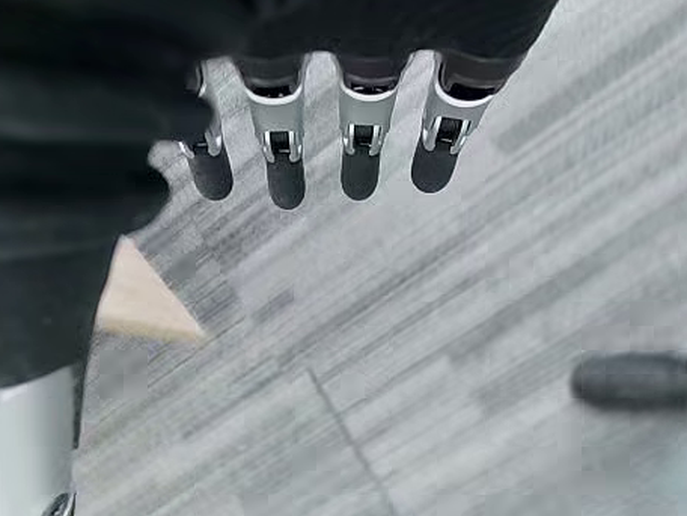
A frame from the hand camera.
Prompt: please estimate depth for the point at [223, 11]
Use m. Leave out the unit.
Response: 0.062

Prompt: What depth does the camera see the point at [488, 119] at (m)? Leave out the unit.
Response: 0.638

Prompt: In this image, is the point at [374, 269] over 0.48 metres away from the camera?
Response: yes

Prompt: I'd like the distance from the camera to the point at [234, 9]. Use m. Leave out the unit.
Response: 0.063

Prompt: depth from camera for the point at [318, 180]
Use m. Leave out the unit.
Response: 0.663

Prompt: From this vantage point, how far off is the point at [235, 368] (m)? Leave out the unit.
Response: 0.632

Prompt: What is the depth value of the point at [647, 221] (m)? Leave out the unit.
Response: 0.583

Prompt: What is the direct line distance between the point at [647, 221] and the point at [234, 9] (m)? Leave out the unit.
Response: 0.620

